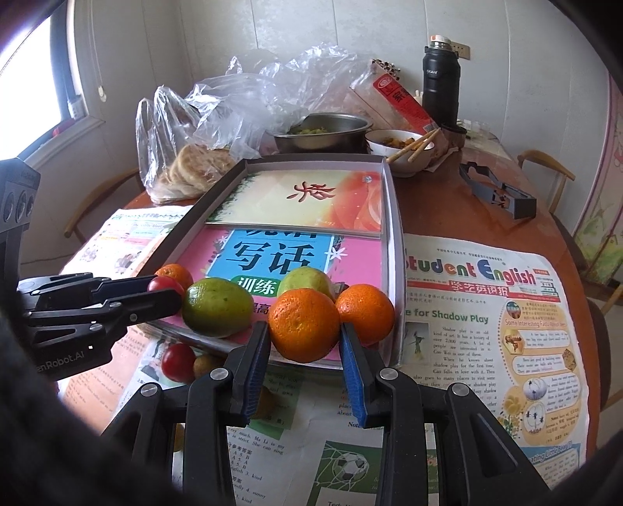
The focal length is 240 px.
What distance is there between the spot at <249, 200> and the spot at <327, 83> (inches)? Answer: ~11.2 inches
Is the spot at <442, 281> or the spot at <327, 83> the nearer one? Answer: the spot at <442, 281>
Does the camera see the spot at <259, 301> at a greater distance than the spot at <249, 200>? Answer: no
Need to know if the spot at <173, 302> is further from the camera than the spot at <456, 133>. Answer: no
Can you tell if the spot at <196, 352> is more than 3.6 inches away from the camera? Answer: yes
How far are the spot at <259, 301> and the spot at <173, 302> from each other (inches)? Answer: ~2.8 inches
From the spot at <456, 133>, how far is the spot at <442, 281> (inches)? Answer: ~17.5 inches
